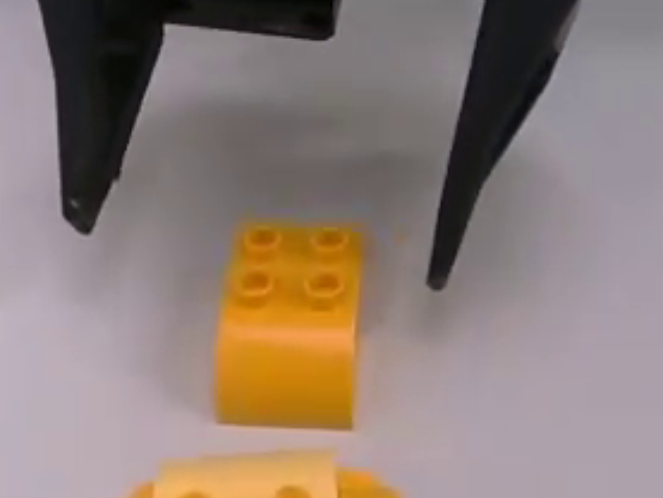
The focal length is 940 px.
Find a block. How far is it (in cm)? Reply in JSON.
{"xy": [286, 345], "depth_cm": 21.1}
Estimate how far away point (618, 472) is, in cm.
20.4
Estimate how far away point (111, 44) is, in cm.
22.2
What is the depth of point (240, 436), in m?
0.22
